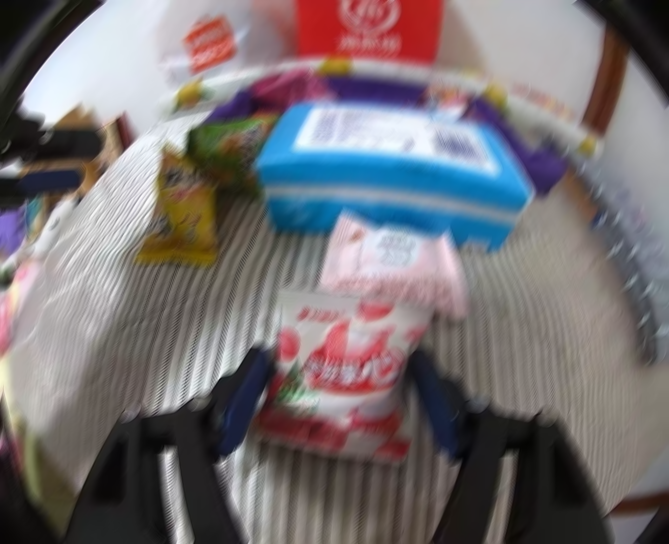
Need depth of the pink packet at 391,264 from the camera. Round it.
13 centimeters from the camera.

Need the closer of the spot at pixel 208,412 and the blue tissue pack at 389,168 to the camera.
That's the spot at pixel 208,412.

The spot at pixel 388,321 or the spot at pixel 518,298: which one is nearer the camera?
The spot at pixel 388,321 is nearer.

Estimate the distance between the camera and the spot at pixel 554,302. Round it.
It's about 14 centimeters away.

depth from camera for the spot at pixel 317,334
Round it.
Its depth is about 11 centimeters.

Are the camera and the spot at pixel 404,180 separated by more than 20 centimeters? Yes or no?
No.

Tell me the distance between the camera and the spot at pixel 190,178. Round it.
It's roughly 14 centimeters from the lens.

